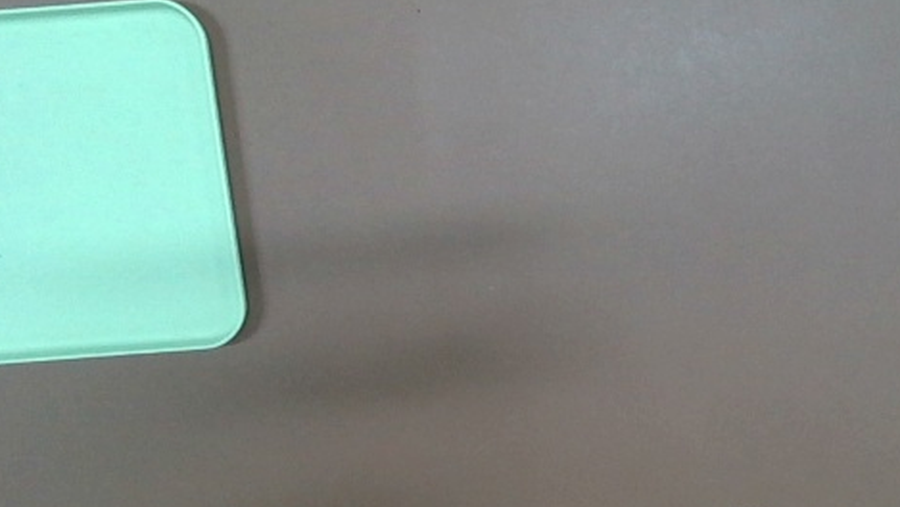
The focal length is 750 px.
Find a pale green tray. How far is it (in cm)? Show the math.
Location: (91, 242)
Edge pixels: (71, 6), (96, 353)
Span in the image = √((96 − 71)² + (353 − 6)²) = 348 px
Physical span ≈ 26.6 cm
Distance = focal length × physical span ÷ span in the image = 750 × 26.6 ÷ 348 = 57.3 cm
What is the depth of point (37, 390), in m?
0.60
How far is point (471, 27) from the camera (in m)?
0.55
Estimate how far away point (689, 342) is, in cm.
59.0
